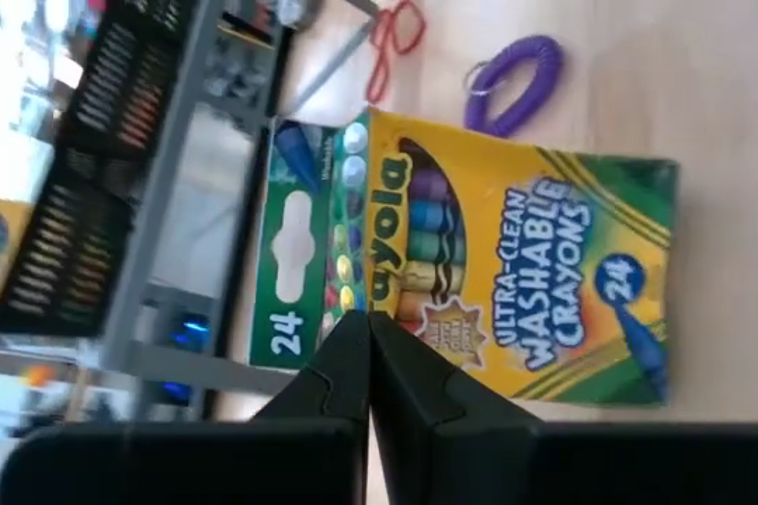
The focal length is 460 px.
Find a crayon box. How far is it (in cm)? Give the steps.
Pixel: (489, 237)
Endpoints: (262, 230), (665, 281)
Apparent span = √((665 − 262)² + (281 − 230)²) = 406 px
True span ≈ 11.1 cm
Distance from the camera = focal length × true span / apparent span = 460 × 11.1 / 406 = 12.6 cm
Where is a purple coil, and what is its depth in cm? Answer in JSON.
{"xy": [536, 48], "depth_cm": 20.7}
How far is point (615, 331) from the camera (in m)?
0.123
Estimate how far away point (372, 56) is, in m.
0.358
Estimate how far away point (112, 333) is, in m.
0.227
